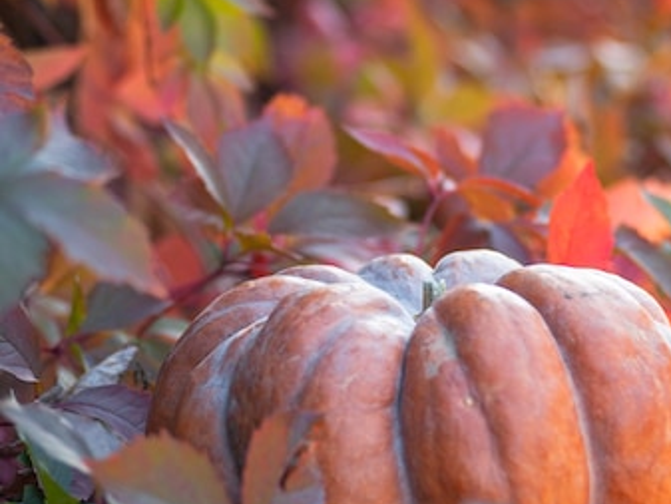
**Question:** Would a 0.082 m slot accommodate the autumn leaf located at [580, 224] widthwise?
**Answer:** yes

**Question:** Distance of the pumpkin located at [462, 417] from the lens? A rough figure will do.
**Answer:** Close to 109 cm.

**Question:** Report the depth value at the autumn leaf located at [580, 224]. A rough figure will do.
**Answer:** The depth is 127 cm.

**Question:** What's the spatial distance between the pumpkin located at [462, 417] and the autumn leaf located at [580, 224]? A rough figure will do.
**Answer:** Estimated: 21 cm.

